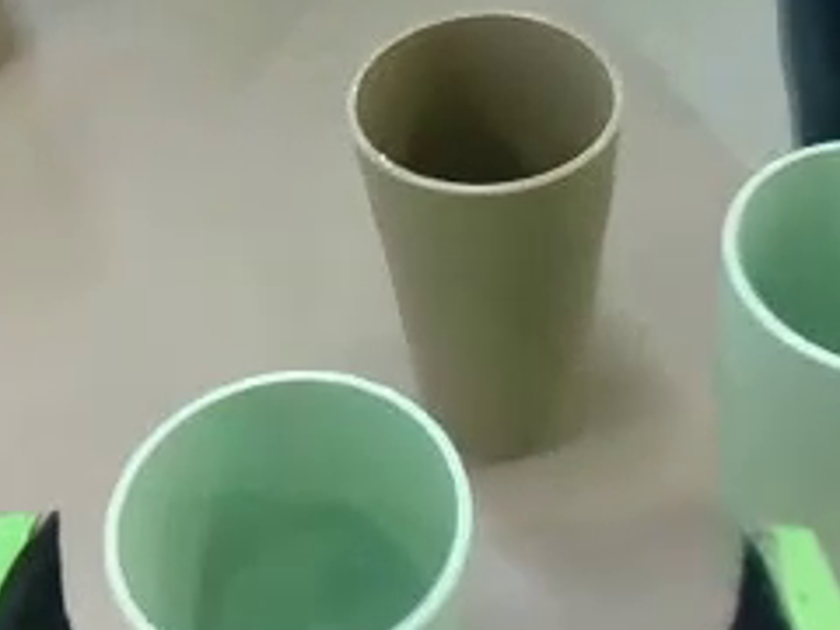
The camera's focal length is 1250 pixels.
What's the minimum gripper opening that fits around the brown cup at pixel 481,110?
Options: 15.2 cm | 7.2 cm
7.2 cm
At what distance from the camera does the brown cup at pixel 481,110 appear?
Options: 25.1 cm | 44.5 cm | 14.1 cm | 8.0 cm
44.5 cm
